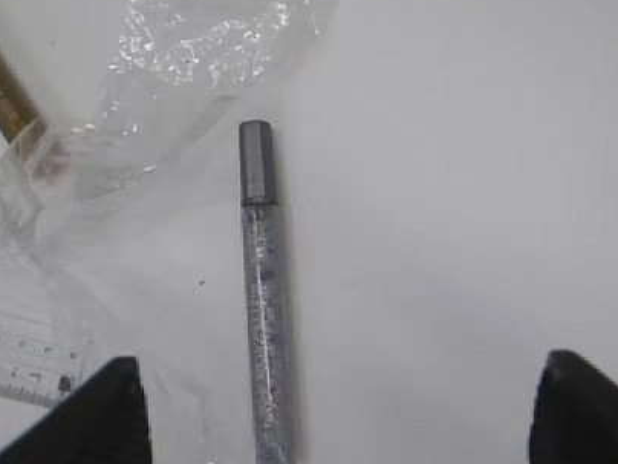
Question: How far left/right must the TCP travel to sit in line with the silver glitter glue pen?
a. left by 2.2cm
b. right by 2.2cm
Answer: a.

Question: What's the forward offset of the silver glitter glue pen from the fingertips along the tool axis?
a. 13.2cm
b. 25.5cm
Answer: a.

